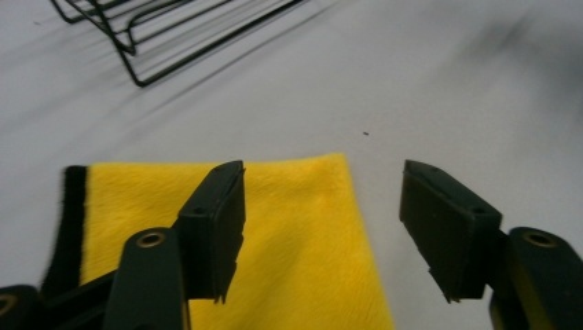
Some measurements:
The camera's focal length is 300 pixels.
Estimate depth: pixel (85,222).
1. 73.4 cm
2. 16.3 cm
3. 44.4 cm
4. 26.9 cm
2.
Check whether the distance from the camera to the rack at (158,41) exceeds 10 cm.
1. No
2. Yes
2.
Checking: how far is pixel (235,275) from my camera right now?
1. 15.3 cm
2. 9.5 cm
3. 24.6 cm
1.
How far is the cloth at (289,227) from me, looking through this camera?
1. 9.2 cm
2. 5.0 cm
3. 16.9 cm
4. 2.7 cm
3.
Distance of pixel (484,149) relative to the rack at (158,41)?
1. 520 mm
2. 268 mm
2.
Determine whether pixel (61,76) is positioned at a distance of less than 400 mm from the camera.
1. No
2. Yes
2.
